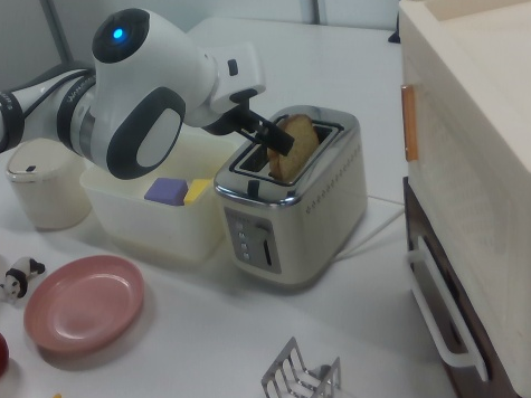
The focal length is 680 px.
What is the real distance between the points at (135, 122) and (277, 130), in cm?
23.3
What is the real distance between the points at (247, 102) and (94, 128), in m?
0.230
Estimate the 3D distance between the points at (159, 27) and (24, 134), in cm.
19.8
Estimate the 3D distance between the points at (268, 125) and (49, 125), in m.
0.275
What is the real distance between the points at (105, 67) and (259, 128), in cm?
25.2
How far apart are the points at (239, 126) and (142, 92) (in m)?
0.196
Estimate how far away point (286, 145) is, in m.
0.898
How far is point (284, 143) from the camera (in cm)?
89.8
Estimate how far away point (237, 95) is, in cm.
79.5
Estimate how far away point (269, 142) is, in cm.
87.1
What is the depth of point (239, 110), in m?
0.853
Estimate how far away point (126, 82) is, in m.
0.703
